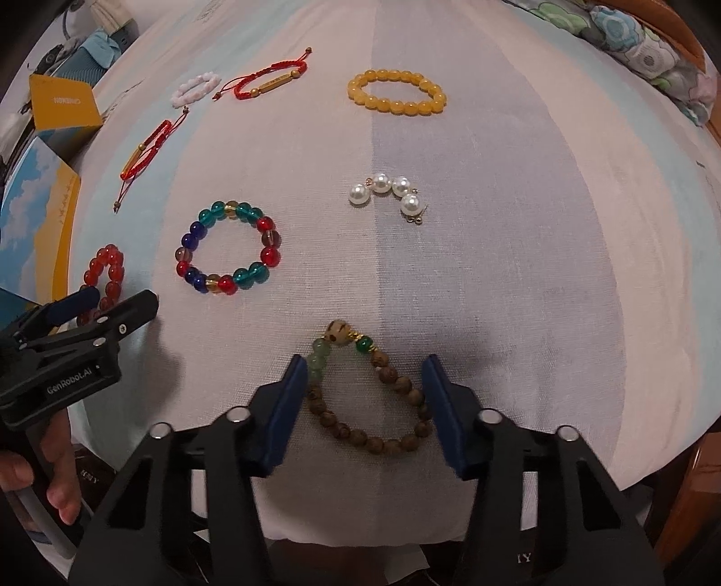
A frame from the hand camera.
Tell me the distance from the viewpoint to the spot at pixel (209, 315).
Roughly 133 millimeters
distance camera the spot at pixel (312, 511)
Roughly 106 millimeters
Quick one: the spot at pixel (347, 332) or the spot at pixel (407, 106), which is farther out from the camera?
The spot at pixel (407, 106)
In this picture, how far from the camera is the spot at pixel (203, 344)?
Roughly 130 millimeters
